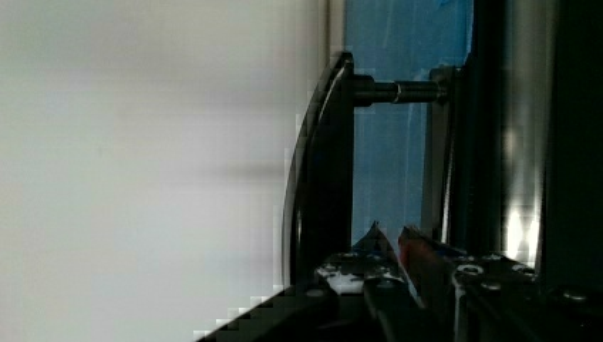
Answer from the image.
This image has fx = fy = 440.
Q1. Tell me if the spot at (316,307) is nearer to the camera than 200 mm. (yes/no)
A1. Yes

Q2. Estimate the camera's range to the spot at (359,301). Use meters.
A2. 0.106 m

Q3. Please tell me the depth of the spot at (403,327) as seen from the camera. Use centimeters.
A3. 8.4 cm

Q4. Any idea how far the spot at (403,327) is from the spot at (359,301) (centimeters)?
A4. 2.3 cm

